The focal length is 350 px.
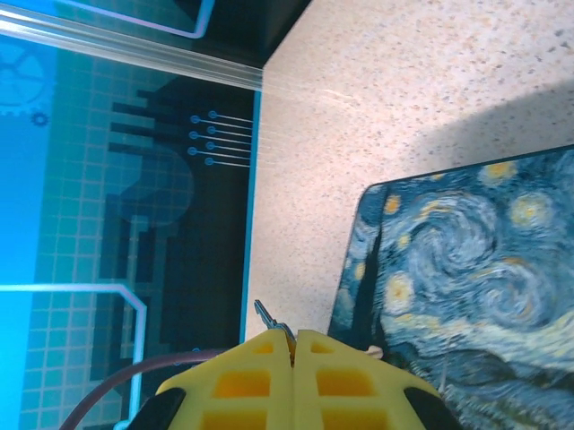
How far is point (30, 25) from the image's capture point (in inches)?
26.06

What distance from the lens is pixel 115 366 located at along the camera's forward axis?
0.712 meters

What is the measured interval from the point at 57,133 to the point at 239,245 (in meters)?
0.437

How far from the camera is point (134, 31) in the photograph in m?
0.703

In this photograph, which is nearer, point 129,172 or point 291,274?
point 291,274

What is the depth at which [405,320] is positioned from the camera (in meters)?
0.196

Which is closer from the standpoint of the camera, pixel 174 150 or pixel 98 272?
pixel 98 272

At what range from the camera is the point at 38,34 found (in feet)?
2.200

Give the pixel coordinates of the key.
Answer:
[265,315]

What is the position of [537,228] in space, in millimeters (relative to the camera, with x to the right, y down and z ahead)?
(96, 4, 133)

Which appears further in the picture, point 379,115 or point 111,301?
point 111,301

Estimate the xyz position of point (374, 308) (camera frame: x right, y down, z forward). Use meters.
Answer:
(0.055, 0.058, 0.224)

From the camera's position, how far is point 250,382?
0.235 ft

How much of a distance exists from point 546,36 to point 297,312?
1.351 feet

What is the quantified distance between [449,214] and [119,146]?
2.373 ft

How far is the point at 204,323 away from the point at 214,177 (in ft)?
1.087

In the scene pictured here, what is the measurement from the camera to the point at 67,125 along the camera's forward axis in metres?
0.698

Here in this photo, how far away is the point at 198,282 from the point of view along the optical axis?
30.87 inches
